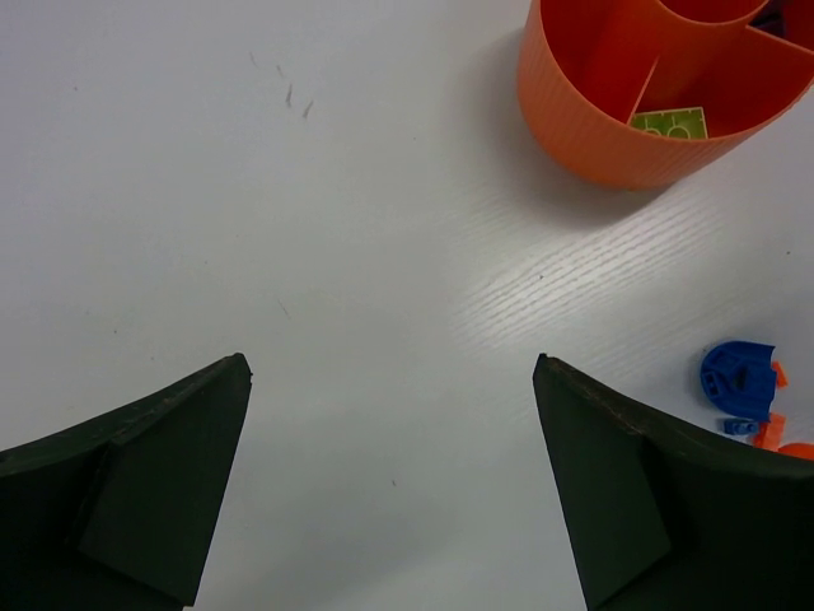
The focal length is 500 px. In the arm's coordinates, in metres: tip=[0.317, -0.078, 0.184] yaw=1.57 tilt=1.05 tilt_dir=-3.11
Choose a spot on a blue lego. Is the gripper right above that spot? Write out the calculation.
Blue lego: pixel (739, 378)
Where the gripper would land: (417, 383)
Error right in the image: about 0.201 m
Error up in the image: about -0.001 m
Image right, in the arm's axes = (cos(yaw), sin(yaw)) = (cos(1.57), sin(1.57)) = (0.001, 1.000)
Image up, in the arm's axes = (-sin(yaw), cos(yaw)) = (-1.000, 0.001)
Move = error right * image right + error up * image up = 0.201 * (0.001, 1.000) + (-0.001) * (-1.000, 0.001) = (0.001, 0.201) m
Target = tip + move = (0.317, -0.078) + (0.001, 0.201) = (0.318, 0.123) m
Length of the move = sqrt(0.001^2 + 0.201^2) = 0.201 m
Lined up (within 0.02 m)? 0.201 >= 0.02, so no
